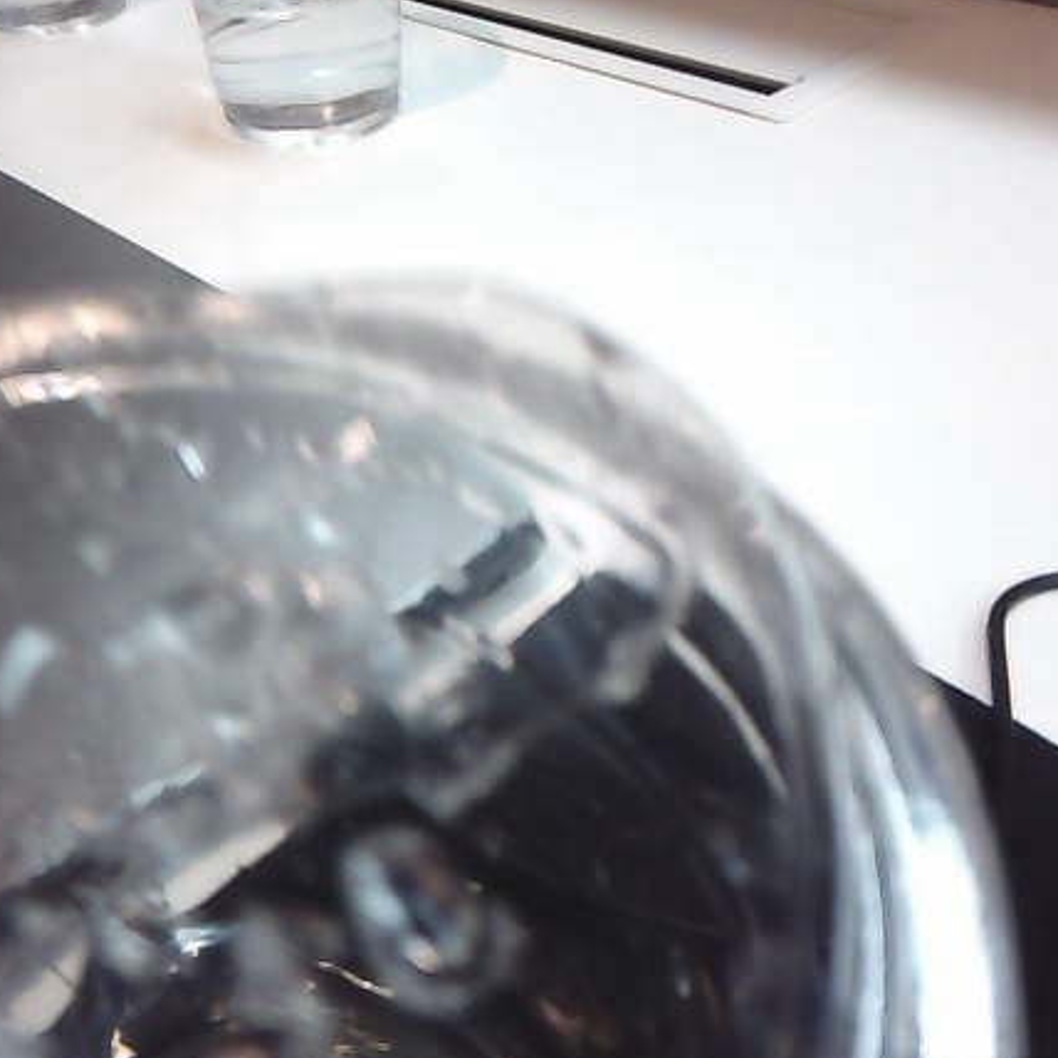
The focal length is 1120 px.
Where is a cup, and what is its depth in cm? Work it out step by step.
Location: (302, 40)
Edge pixels: (208, 55), (399, 55)
Span in the image = 399 - 208 = 191 px
Actual span ≈ 6.5 cm
Depth = focal length · actual span / span in the image = 1120 · 6.5 / 191 = 38.1 cm
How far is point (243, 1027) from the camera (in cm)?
15.2
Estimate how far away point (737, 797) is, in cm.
17.8
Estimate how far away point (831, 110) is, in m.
0.380
